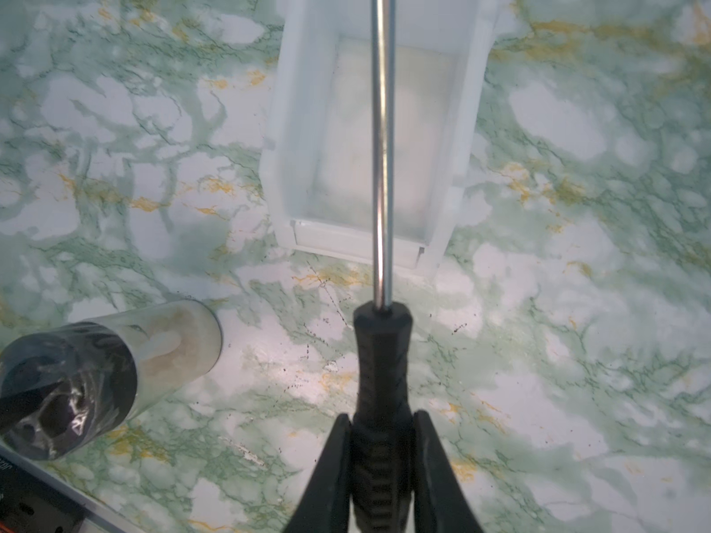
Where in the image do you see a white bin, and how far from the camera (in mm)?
x=295, y=138, 199 millimetres
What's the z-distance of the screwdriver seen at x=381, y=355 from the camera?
approximately 75 millimetres
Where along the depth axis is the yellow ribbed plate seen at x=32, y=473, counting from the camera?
I don't see a yellow ribbed plate.
